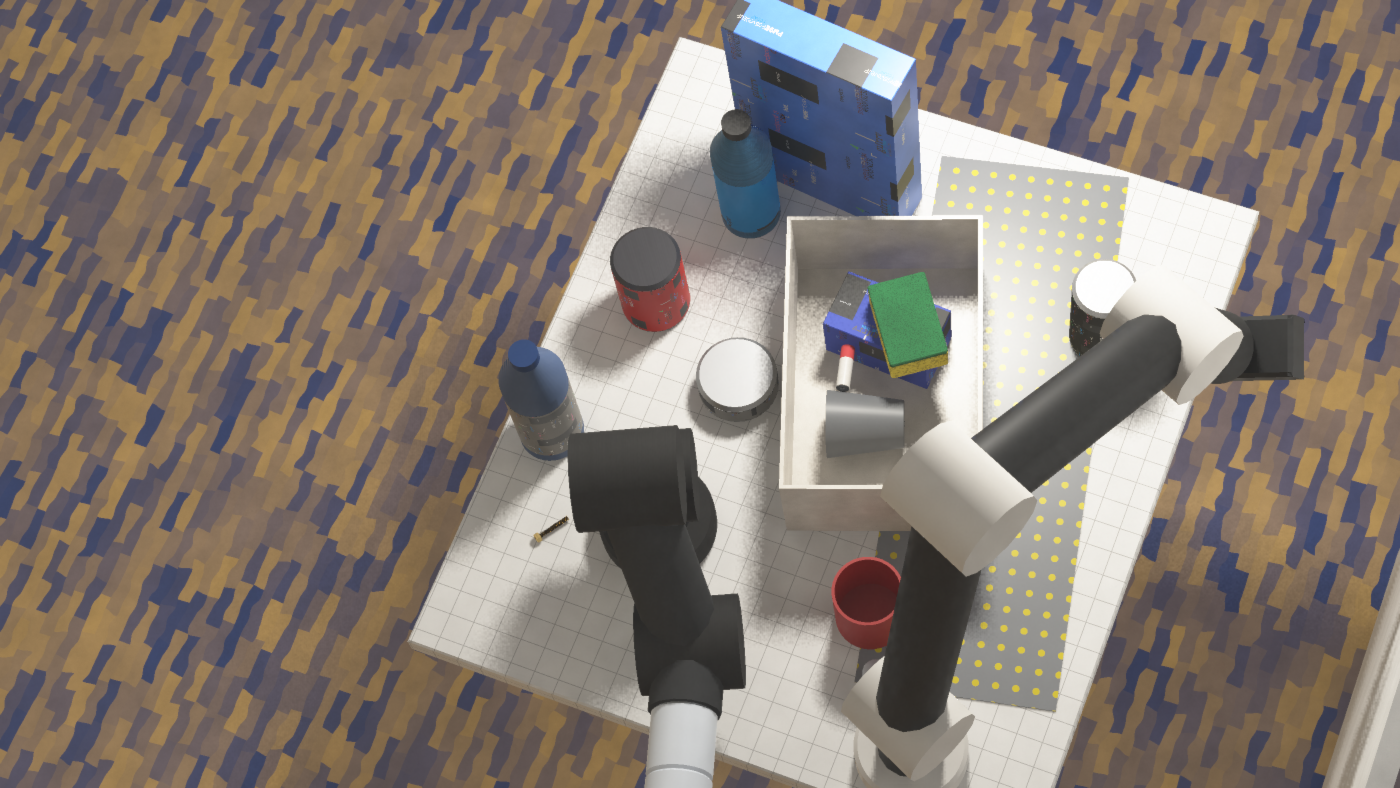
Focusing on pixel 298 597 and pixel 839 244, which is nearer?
pixel 839 244

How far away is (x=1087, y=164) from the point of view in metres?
3.03

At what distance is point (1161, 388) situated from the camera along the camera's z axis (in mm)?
2466

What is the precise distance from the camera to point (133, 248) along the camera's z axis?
4.08 m

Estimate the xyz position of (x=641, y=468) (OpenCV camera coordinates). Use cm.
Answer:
(-5.3, 6.8, 256.7)

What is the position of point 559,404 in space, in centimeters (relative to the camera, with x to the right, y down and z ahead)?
(-14.2, 1.1, 284.3)

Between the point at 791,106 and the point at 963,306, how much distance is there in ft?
0.95

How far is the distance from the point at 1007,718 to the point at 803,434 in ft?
1.21

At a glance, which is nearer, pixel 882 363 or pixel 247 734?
pixel 882 363

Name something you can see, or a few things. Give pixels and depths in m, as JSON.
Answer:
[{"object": "bottle", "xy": [539, 400], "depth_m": 2.818}, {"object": "mug", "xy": [865, 601], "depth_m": 2.853}]

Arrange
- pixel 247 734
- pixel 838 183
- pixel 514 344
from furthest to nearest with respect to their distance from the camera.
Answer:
pixel 247 734 → pixel 838 183 → pixel 514 344

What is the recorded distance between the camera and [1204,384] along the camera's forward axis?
2526 mm

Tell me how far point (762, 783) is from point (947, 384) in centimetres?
91.8

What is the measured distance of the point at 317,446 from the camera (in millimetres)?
3925

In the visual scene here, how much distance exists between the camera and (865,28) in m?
4.10

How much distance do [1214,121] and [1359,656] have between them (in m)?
0.81

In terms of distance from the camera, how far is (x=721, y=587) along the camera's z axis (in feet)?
9.45

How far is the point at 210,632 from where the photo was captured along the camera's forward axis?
150.84 inches
